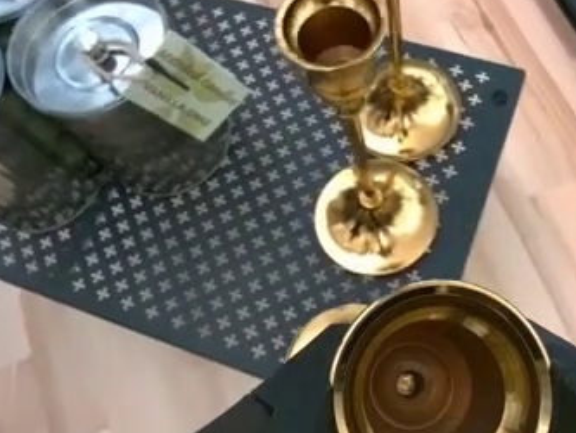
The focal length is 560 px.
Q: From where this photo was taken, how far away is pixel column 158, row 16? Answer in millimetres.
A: roughly 283 millimetres
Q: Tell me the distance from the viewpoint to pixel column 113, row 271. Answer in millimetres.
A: roughly 334 millimetres
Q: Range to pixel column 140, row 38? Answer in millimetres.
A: roughly 281 millimetres
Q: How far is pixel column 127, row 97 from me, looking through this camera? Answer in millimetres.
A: roughly 261 millimetres
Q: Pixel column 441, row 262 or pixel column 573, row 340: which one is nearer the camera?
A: pixel column 441, row 262
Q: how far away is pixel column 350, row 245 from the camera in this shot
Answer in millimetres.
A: roughly 297 millimetres
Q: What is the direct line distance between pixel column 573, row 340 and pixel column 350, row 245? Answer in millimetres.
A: roughly 211 millimetres
